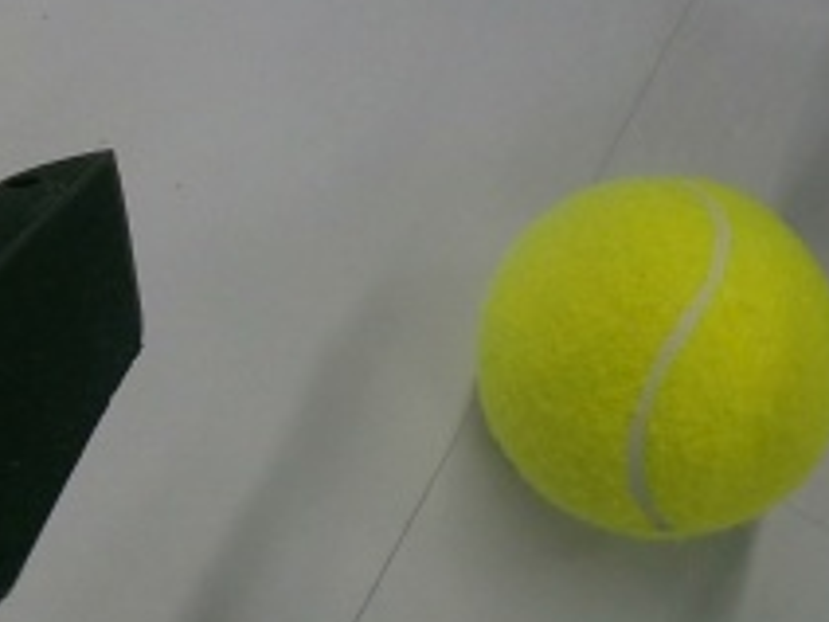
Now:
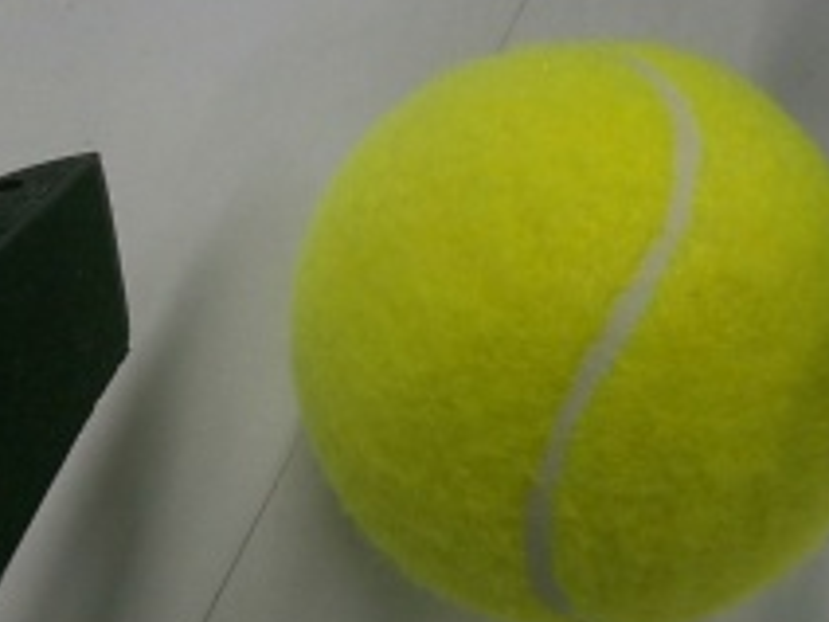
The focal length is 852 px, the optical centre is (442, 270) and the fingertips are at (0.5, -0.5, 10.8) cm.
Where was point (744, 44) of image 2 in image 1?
[772, 180]
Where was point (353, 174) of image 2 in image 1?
[525, 247]
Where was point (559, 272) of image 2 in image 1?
[651, 298]
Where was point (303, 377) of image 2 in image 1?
[492, 363]
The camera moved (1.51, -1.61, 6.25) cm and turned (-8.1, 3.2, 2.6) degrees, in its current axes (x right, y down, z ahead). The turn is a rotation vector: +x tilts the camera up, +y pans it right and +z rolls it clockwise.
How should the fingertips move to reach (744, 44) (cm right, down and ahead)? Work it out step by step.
Match in image 1: (772, 180)
Lens distortion: small
With the camera's turn undone = (772, 180) rotated by (8.1, -3.2, -2.6) degrees = (719, 45)
Shift in x = 719 - 744 = -25 px
Pixels from centre = 719 - 442 = 277 px
Depth = (focal length * move right - pixels from centre * move ahead) / shift = (852 * 1.51 - 277 * 6.25) / (-25) = (1286.52 - 1731.25) / (-25) = -444.73 / (-25) = 17.8 cm
Right of the camera = (x - centre x) * depth / focal length = (744 - 442) * 17.8 / 852 = 6.3 cm
Down from the camera = (y - centre y) * depth / focal length = (44 - 270) * 17.8 / 852 = -4.7 cm
Offset = (right, down, depth) - fingertips = (6.3, -4.7, 17.8) - (0.5, -0.5, 10.8) = (5.8, -4.2, 7.0) cm
Would closing now pinch that exact spot? no
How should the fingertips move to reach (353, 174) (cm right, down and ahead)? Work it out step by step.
Match in image 1: (525, 247)
Lens distortion: small
With the camera's turn undone = (525, 247) rotated by (8.1, -3.2, -2.6) degrees = (474, 123)
Shift in x = 474 - 353 = 121 px
Pixels from centre = 474 - 442 = 32 px
Depth = (focal length * move right - pixels from centre * move ahead) / shift = (852 * 1.51 - 32 * 6.25) / 121 = (1286.52 - 200) / 121 = 1086.52 / 121 = 9.0 cm
Right of the camera = (x - centre x) * depth / focal length = (353 - 442) * 9.0 / 852 = -0.9 cm
Down from the camera = (y - centre y) * depth / focal length = (174 - 270) * 9.0 / 852 = -1.0 cm
Offset = (right, down, depth) - fingertips = (-0.9, -1.0, 9.0) - (0.5, -0.5, 10.8) = (-1.4, -0.5, -1.8) cm
Would closing now pinch that exact spot? maybe
